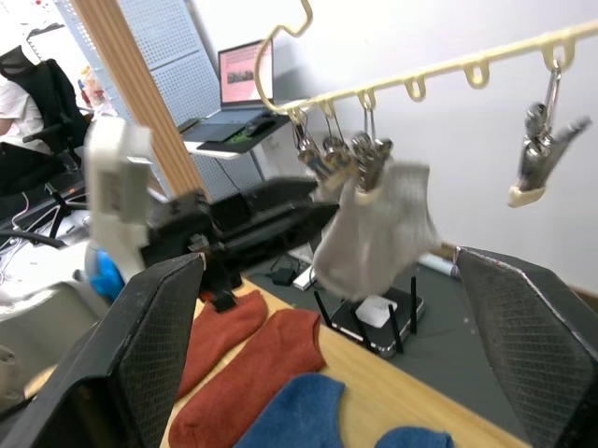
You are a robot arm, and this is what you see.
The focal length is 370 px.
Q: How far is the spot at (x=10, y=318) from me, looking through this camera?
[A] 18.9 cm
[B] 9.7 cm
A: A
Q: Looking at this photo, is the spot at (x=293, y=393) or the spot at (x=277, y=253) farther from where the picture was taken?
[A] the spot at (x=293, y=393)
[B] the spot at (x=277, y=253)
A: A
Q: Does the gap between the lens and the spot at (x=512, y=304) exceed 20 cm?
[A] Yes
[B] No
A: B
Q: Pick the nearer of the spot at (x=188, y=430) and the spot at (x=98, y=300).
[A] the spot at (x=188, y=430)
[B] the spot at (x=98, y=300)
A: B
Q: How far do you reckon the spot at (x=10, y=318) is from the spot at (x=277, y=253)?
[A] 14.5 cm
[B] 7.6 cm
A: A
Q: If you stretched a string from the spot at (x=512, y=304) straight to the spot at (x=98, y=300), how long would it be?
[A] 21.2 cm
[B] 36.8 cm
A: A
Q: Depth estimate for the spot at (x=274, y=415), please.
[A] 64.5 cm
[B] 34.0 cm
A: B
